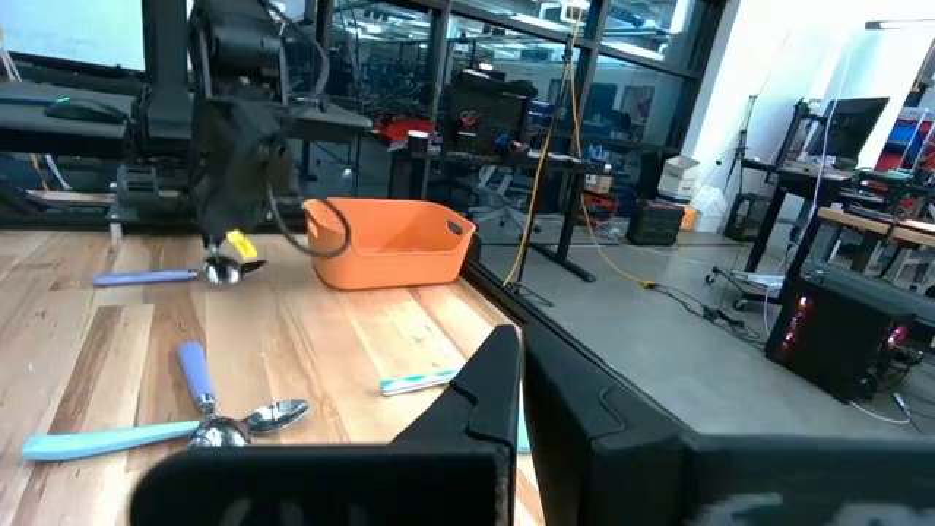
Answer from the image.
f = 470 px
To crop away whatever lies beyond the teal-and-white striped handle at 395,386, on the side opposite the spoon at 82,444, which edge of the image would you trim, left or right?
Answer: right
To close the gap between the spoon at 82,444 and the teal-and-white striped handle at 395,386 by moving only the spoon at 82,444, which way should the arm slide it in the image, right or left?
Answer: right
